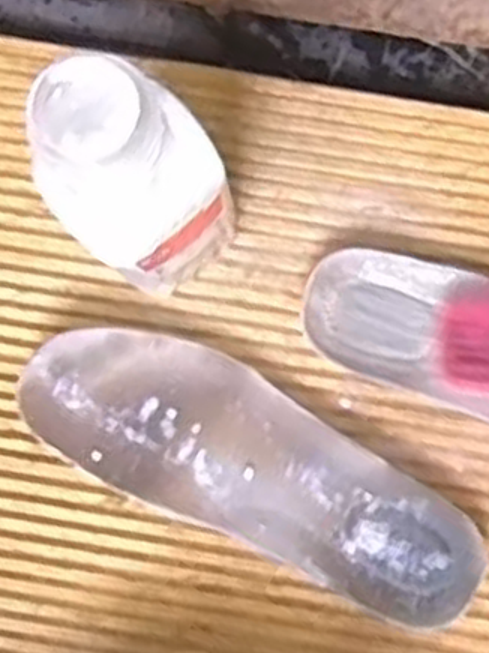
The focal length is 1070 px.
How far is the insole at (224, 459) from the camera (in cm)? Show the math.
Edges: (33, 355), (482, 578)
Real size: about 22.9 cm
Size in pixels = sqrt((482 - 33)^2 + (578 - 355)^2) = 501 px
Distance from the camera = focal length * real size / size in pixels = 1070 * 22.9 / 501 = 48.9 cm
